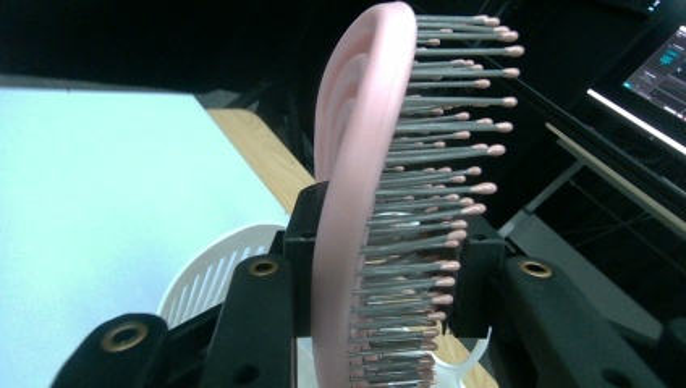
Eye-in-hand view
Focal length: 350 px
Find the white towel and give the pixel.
White towel not found
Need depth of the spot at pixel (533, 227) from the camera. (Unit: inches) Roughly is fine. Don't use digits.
Fifty-eight inches
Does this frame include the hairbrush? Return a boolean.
True
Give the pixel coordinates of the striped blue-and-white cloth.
No striped blue-and-white cloth in view
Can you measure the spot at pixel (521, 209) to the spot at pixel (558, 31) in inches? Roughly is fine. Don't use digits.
Twenty-eight inches
